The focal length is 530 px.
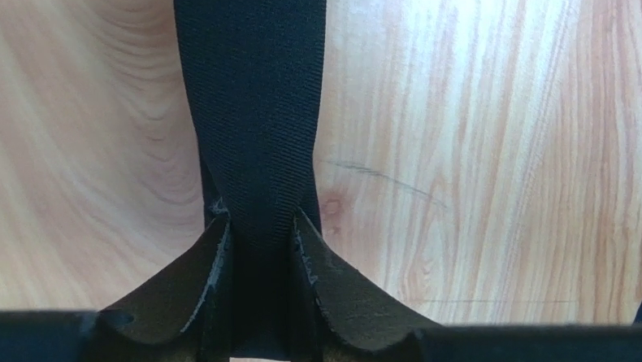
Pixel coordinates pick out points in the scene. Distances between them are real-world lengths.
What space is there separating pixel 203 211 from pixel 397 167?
0.062 meters

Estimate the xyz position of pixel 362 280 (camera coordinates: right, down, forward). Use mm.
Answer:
(7, 18, 98)

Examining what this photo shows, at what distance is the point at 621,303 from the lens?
8.17 inches

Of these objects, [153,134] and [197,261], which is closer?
[197,261]

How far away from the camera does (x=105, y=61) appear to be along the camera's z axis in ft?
0.460

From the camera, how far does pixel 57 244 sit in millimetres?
171

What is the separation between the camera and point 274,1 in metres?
0.125

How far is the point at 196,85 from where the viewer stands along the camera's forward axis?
0.429 feet

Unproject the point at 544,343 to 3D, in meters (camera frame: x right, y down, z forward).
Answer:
(0.014, 0.010, 0.035)

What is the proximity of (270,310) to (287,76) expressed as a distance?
0.198 ft

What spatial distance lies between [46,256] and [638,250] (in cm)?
20.4

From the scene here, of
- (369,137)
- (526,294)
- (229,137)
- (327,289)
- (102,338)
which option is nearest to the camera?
(102,338)

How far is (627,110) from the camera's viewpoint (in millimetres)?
164

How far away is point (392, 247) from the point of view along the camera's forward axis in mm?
184

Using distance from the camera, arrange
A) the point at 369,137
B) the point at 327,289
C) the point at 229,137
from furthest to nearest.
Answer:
the point at 369,137 > the point at 229,137 > the point at 327,289

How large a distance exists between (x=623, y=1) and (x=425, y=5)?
0.174ft

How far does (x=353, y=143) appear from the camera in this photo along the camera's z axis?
0.161 m

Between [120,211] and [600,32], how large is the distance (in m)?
0.151

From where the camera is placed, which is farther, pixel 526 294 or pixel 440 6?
pixel 526 294

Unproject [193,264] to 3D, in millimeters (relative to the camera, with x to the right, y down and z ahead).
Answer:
(-25, 16, 100)

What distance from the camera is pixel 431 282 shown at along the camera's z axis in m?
0.194

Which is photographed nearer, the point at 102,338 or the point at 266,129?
the point at 102,338

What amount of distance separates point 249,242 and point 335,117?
0.045m
